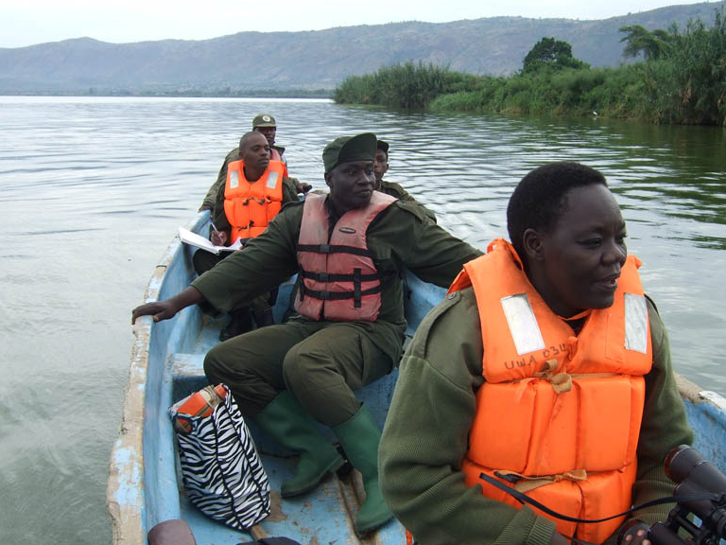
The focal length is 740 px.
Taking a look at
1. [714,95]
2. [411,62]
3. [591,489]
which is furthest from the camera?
[411,62]

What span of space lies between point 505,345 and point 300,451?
1616 millimetres

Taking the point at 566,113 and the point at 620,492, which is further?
the point at 566,113

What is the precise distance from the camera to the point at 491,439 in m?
1.57

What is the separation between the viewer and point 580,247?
1572mm

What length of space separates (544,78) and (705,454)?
3079 cm

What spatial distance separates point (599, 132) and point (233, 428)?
64.4 ft

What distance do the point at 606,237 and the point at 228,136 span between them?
23311 millimetres

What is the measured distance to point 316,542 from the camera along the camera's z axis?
267 cm

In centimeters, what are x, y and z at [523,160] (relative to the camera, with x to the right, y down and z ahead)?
(334, -234, 1540)

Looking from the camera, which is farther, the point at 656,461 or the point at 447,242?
the point at 447,242

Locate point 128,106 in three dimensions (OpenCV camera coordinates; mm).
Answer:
(-17226, -12169, 54556)

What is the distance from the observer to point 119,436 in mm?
2212

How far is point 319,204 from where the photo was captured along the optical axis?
10.6ft

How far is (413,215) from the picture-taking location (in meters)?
3.18

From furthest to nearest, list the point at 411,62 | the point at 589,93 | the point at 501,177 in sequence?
the point at 411,62
the point at 589,93
the point at 501,177

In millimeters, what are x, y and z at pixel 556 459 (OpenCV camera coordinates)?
(418, 404, 1591)

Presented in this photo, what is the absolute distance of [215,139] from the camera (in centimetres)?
2306

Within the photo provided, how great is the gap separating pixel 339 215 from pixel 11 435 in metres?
2.87

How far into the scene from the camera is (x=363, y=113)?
34.2m

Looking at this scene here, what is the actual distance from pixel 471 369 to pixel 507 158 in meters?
14.9

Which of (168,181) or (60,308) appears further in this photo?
(168,181)

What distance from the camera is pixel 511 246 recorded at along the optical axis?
177 centimetres
